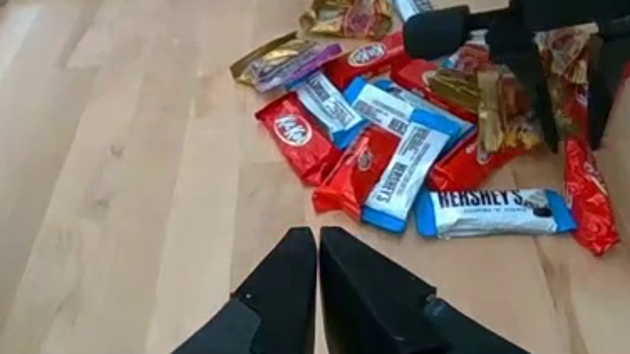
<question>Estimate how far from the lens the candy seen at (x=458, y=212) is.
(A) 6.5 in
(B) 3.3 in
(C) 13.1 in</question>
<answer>(C) 13.1 in</answer>
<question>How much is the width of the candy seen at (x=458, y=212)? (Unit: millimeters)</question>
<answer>27 mm</answer>
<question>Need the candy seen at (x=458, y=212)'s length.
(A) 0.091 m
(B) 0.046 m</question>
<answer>(A) 0.091 m</answer>
